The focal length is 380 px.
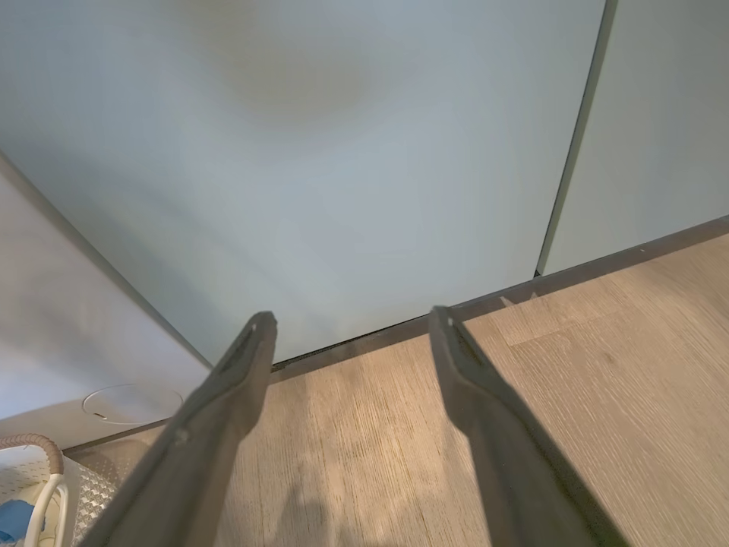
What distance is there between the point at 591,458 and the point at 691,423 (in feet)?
0.414

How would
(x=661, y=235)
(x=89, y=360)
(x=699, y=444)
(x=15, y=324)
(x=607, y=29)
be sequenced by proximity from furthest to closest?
(x=661, y=235) → (x=699, y=444) → (x=89, y=360) → (x=15, y=324) → (x=607, y=29)

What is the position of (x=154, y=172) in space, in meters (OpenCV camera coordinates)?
(-0.145, -0.070, 0.252)

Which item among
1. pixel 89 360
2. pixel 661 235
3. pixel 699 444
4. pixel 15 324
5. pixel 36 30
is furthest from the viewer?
pixel 661 235

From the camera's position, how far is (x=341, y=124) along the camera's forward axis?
0.874ft

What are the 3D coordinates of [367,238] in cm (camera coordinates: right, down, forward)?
(0.2, -3.3, 35.4)

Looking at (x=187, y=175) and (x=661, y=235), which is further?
(x=661, y=235)

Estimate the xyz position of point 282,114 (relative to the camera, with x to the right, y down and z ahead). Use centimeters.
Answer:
(-5.6, -10.7, 24.9)

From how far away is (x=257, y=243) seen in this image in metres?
0.322

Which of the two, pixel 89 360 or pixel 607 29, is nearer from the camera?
pixel 607 29

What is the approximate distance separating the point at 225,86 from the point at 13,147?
0.445 ft

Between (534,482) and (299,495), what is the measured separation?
1.510 ft

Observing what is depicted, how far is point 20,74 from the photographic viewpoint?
190 mm

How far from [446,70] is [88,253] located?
0.302 metres

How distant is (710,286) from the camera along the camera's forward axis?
0.536m

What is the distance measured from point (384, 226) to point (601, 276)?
41.8 centimetres

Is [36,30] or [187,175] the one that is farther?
[187,175]

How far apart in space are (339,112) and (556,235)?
0.303 m

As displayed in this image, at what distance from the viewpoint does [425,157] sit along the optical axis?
0.308 metres

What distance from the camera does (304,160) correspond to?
0.914 ft

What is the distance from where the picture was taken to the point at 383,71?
24.8cm

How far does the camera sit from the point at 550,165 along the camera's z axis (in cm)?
35.3

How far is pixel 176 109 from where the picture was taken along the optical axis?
22.7cm
